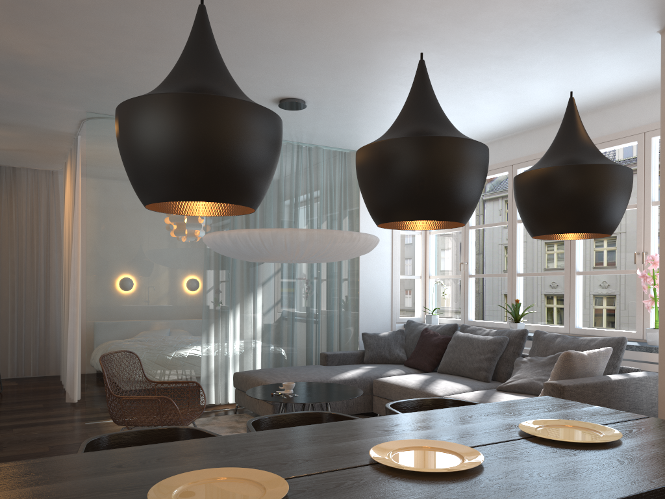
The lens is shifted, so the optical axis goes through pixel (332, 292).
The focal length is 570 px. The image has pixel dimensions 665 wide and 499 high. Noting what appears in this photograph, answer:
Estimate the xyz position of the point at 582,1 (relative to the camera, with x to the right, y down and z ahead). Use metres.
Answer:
(1.37, -1.59, 3.13)

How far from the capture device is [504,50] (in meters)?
3.77

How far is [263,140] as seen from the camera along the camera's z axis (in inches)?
53.3

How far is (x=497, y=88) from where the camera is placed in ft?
14.7

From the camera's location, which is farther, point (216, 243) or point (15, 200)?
point (15, 200)

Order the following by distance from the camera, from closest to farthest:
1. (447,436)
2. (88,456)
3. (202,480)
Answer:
(202,480) < (88,456) < (447,436)

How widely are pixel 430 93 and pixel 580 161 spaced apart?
611 mm

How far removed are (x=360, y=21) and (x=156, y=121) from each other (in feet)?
8.22

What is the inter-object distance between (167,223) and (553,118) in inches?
147

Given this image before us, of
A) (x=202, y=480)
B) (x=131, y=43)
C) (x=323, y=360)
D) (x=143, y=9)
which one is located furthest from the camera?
(x=323, y=360)

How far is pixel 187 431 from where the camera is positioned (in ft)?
7.34

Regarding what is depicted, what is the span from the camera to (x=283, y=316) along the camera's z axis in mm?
6067

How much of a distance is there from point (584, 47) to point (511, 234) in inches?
90.4

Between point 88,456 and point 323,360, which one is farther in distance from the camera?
point 323,360

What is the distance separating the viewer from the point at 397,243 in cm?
677

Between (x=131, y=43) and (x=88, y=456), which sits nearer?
(x=88, y=456)

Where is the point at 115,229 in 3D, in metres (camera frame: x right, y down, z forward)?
(-1.98, -0.58, 5.25)

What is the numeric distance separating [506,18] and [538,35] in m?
0.34

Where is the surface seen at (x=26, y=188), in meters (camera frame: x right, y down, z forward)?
(-4.00, -1.36, 7.52)

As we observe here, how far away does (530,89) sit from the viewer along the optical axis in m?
4.50

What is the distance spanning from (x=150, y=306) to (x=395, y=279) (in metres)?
2.80

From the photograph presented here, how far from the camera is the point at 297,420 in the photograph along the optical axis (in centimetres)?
251

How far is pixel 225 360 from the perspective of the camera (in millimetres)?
5758
